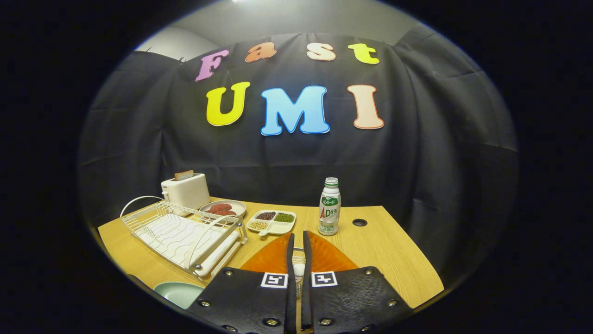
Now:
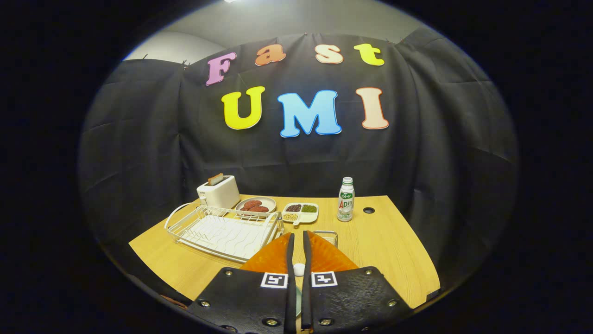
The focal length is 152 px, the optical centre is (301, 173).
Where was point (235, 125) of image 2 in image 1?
[215, 122]
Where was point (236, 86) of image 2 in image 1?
[223, 82]
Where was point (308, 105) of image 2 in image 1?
[294, 101]
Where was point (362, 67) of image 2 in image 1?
[355, 64]
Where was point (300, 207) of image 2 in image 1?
[274, 215]
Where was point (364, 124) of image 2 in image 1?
[355, 123]
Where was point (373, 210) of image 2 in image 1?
[365, 223]
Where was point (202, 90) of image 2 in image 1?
[190, 85]
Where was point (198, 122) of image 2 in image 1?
[182, 118]
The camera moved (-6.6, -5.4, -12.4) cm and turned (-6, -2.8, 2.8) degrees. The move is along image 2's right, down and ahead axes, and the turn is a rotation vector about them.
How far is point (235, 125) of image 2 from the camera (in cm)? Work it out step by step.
In image 1: (215, 122)
Lens distortion: too large to triangulate
Depth by eye ~ 84.5 cm
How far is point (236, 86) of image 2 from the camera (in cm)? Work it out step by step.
In image 1: (223, 82)
Lens distortion: too large to triangulate
Depth by eye ~ 76.7 cm
